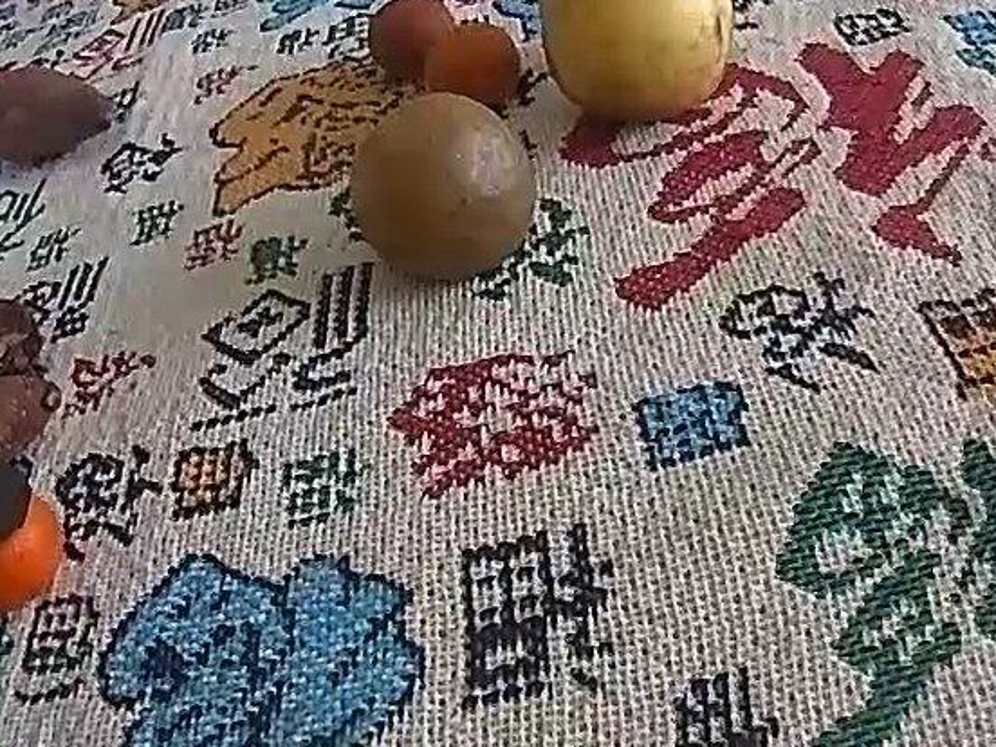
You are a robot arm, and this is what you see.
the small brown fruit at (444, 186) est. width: 4.7 centimetres
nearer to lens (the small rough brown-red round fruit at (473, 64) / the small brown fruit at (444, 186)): the small brown fruit
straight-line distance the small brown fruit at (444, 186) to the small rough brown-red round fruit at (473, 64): 9.4 centimetres
